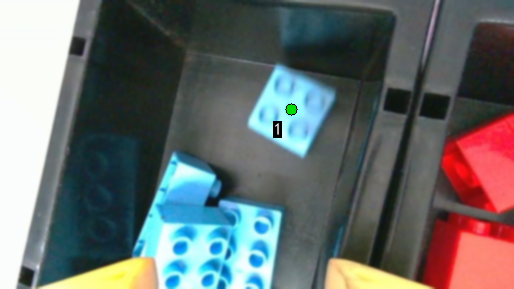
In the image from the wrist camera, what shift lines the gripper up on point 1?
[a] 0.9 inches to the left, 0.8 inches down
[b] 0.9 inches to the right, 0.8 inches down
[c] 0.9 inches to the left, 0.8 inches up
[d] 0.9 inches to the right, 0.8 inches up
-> [d] 0.9 inches to the right, 0.8 inches up
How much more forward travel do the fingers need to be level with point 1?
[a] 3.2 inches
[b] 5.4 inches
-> [a] 3.2 inches
